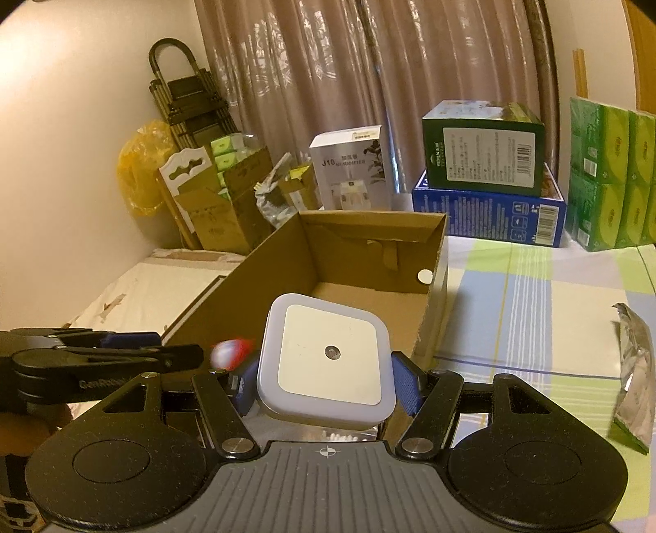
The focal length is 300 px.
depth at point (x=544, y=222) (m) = 0.423
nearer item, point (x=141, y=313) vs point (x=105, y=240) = point (x=141, y=313)
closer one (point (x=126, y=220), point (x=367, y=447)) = point (x=367, y=447)
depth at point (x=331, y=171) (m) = 0.570
